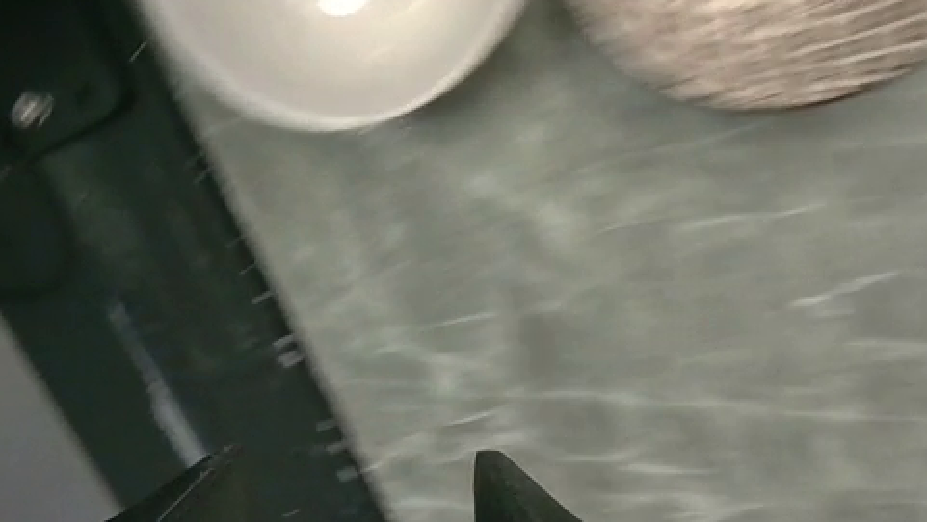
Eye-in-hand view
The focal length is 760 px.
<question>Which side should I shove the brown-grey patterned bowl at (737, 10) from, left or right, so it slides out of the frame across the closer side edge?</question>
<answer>left</answer>
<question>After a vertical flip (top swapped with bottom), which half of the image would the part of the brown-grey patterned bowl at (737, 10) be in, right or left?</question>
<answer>right</answer>
